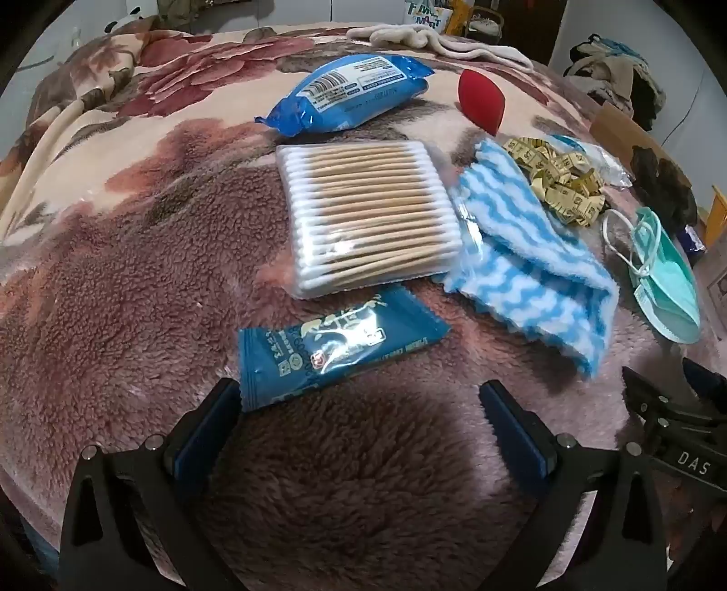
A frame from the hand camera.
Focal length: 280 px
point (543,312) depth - 10.4 cm
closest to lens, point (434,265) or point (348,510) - Point (348,510)
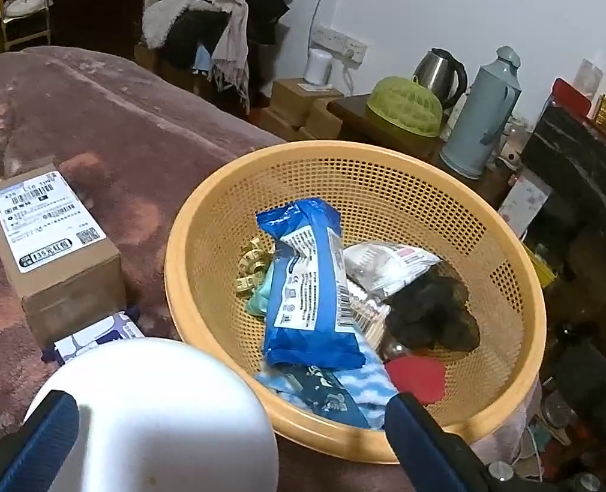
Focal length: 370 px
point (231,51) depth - 131.0 cm
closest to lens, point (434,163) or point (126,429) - Point (126,429)
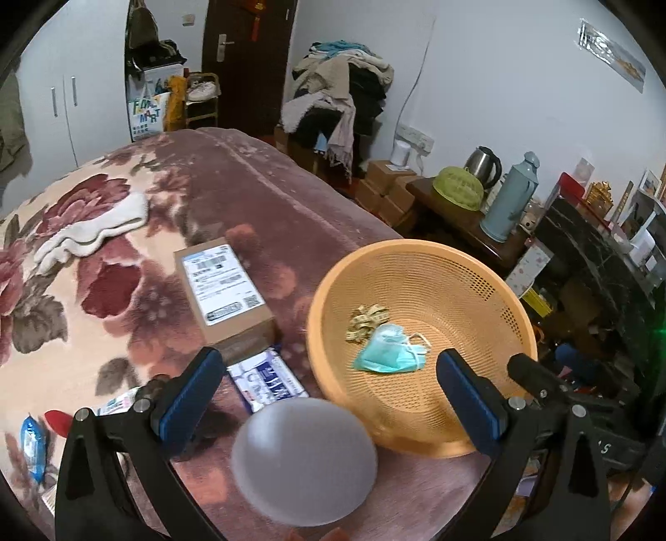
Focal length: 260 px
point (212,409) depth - 25.8 cm
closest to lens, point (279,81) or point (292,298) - Point (292,298)
